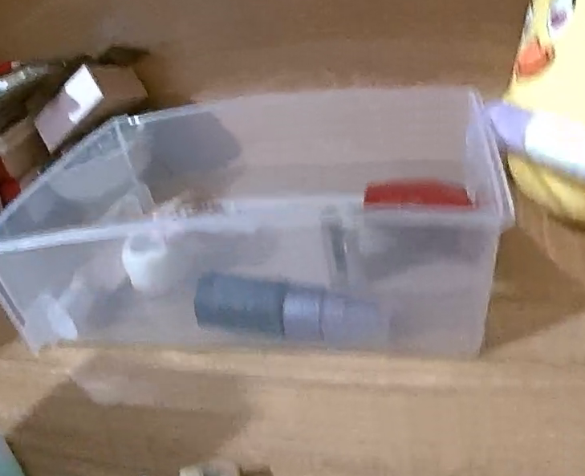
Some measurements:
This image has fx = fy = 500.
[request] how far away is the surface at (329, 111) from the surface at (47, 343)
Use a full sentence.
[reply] As the crow flies, the surface at (47, 343) to the surface at (329, 111) is 22.5 cm.
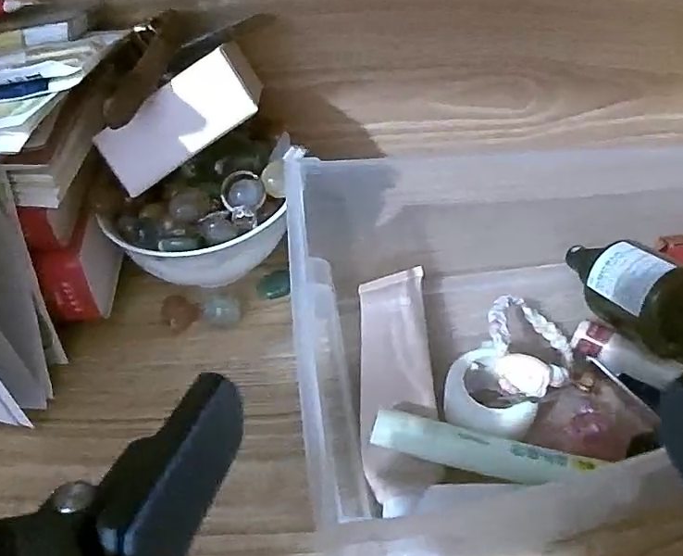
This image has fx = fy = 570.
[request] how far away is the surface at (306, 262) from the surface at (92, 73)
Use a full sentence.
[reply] As the crow flies, the surface at (92, 73) to the surface at (306, 262) is 13.5 cm.
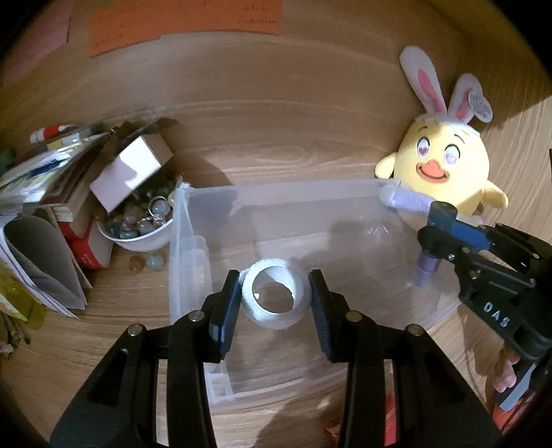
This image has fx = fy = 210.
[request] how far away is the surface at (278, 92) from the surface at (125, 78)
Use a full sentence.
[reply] As the crow flies, the surface at (125, 78) to the surface at (278, 92) is 17.1 cm.
